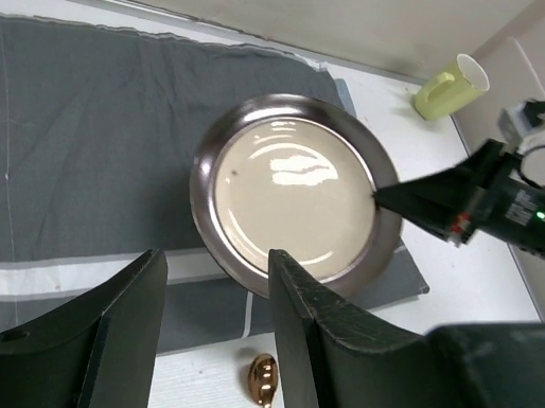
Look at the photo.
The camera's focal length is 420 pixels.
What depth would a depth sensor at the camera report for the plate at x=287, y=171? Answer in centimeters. From where the picture was taken, the plate at x=287, y=171 is about 43.4 cm away.
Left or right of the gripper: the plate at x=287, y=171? To bring the tool in line with the plate at x=287, y=171, nudge it right.
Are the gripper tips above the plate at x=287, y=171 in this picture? No.
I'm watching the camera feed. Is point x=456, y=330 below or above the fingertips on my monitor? Point x=456, y=330 appears below the fingertips in the photo.
